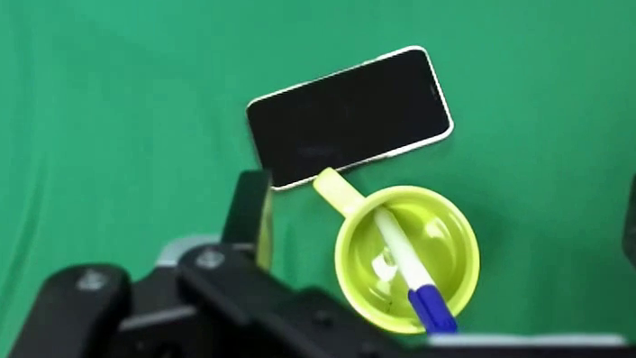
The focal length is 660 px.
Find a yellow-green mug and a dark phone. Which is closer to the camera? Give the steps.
Yellow-green mug: pixel (436, 226), depth: about 45.0 cm
Dark phone: pixel (364, 114), depth: about 50.0 cm
Comparison: 45.0 < 50.0
Closer to the camera: yellow-green mug
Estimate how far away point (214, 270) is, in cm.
11.2
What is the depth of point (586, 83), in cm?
49.4
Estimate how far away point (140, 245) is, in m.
0.506
